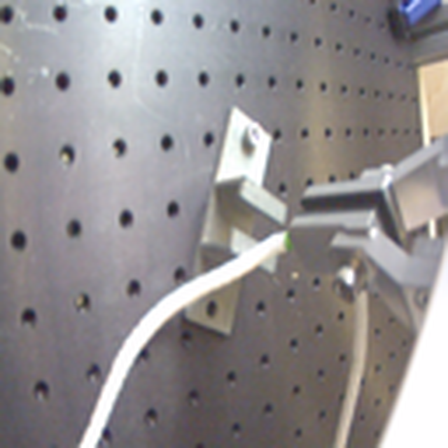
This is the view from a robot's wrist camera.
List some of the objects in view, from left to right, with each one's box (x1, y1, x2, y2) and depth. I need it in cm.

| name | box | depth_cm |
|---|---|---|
| metal bracket | [186, 108, 287, 336] | 16.6 |
| metal bracket | [410, 4, 448, 66] | 33.0 |

